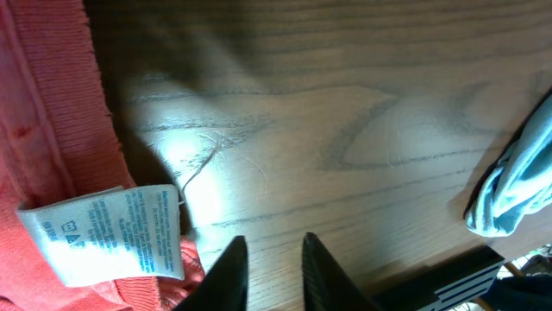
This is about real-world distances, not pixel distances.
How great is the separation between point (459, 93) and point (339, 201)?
0.11m

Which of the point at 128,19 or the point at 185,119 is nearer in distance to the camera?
the point at 128,19

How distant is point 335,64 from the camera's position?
0.468ft

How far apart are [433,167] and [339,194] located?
8.3cm

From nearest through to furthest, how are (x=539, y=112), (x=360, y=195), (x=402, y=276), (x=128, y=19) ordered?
(x=128, y=19), (x=360, y=195), (x=539, y=112), (x=402, y=276)

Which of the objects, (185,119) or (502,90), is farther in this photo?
(502,90)

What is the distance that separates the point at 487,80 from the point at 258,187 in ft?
0.56

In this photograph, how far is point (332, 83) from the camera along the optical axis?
0.15 meters

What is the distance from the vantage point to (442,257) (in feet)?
0.96

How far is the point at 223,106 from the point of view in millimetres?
132

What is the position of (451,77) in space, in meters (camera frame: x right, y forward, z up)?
(0.113, 0.176, 0.049)

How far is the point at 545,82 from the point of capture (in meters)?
0.21

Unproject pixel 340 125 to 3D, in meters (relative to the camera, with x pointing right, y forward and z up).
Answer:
(0.039, 0.162, 0.017)

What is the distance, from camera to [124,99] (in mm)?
116

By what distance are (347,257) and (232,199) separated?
0.399ft

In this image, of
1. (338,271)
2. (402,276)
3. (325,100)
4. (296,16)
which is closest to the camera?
(338,271)

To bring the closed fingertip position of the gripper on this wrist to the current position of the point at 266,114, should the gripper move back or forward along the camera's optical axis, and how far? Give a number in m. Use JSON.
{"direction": "forward", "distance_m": 0.047}

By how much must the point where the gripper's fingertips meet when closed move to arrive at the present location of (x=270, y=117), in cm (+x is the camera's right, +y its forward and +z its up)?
(-0.1, 4.9, 5.3)

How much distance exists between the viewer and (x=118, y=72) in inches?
4.33

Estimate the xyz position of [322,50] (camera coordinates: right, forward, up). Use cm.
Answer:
(2.4, 13.7, 5.1)

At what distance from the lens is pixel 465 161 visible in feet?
0.73

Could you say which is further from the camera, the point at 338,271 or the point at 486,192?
the point at 486,192

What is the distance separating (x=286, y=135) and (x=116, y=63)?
85 millimetres

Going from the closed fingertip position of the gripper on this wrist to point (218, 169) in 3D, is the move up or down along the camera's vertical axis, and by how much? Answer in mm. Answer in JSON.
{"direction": "up", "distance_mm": 27}

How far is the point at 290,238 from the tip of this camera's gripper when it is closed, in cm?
10.0

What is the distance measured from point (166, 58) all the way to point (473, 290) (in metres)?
0.39

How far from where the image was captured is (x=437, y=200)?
0.777 ft
